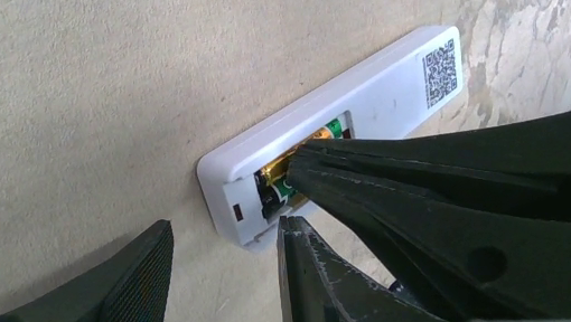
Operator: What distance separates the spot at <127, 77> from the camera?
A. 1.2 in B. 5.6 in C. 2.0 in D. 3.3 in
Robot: B
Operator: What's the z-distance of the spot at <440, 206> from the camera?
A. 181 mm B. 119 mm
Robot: B
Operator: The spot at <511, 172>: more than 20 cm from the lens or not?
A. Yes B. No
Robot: B
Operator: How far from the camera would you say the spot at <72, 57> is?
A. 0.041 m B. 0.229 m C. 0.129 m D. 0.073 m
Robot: C
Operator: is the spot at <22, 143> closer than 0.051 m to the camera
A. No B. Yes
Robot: A
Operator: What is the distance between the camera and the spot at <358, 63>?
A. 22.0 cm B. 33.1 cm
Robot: A
